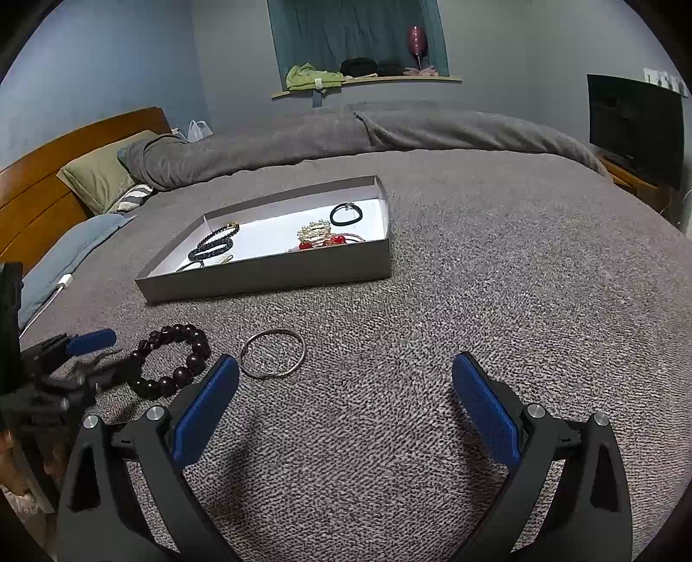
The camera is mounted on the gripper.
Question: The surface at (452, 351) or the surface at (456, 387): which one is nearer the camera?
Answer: The surface at (456, 387)

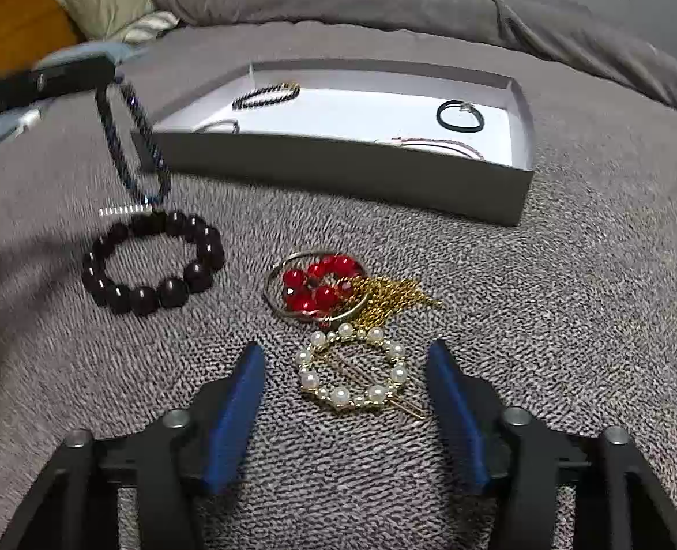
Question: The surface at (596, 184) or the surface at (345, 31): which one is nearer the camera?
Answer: The surface at (596, 184)

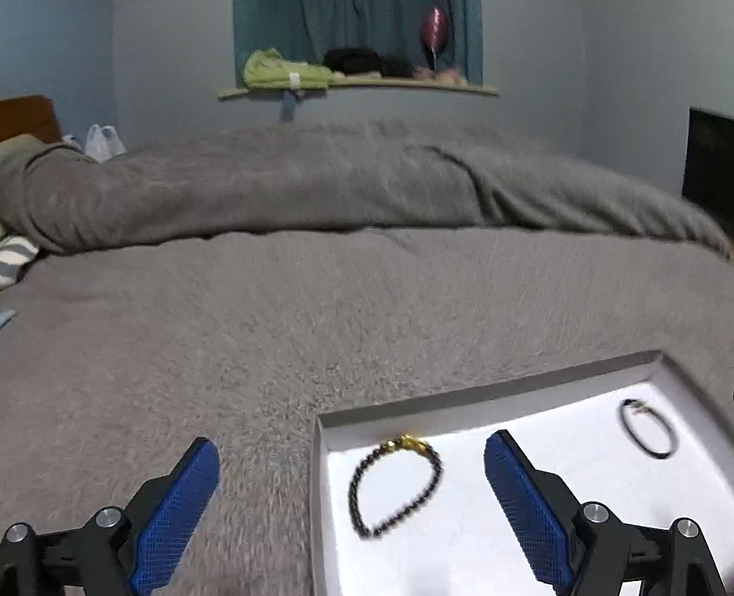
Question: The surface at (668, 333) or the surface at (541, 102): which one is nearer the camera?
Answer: The surface at (668, 333)

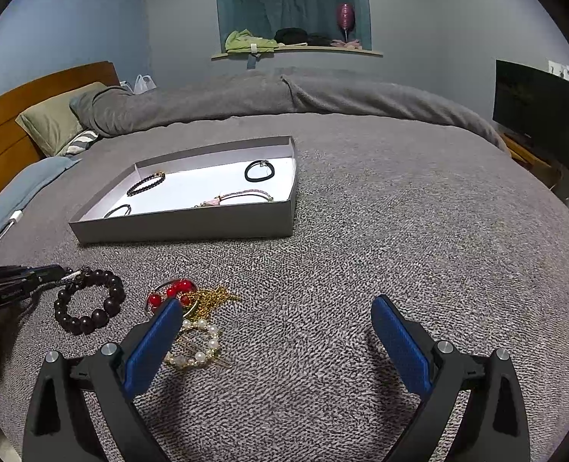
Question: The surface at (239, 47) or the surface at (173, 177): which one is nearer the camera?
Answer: The surface at (173, 177)

